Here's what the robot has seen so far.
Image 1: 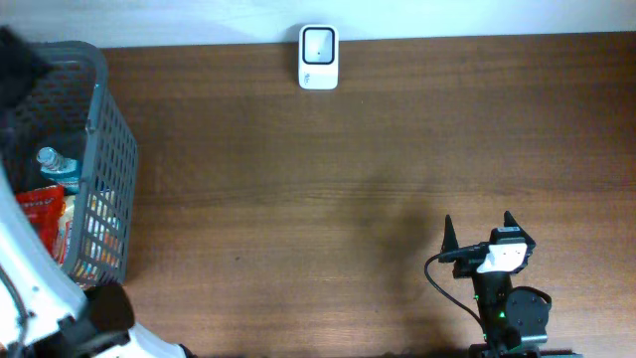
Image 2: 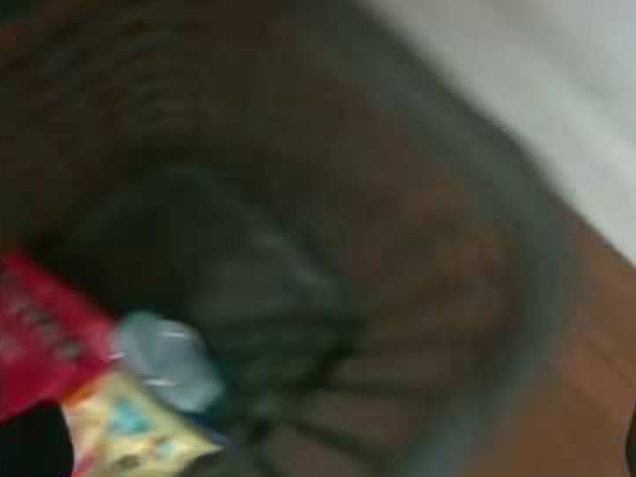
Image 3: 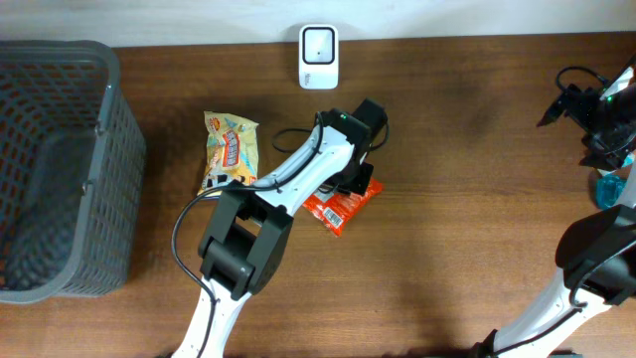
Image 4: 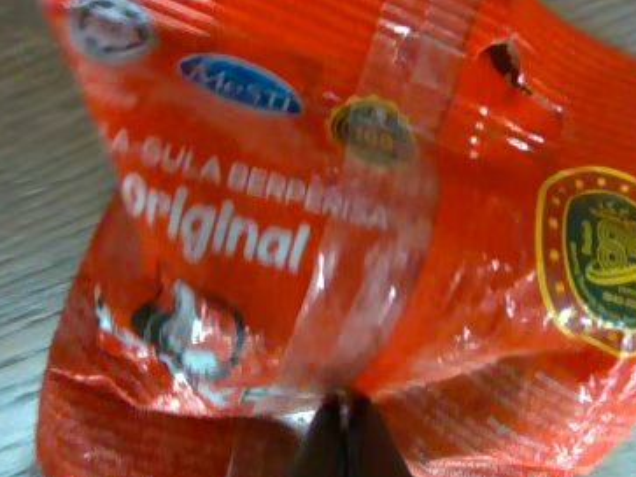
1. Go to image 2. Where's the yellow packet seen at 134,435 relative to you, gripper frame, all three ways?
left: 14.6 centimeters, down: 21.8 centimeters, forward: 20.6 centimeters
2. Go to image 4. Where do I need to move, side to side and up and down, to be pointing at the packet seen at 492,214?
right: 2.3 centimeters, up: 3.5 centimeters
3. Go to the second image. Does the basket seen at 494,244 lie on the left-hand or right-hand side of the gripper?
right
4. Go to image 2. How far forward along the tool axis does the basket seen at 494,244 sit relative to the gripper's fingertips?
38.4 centimeters
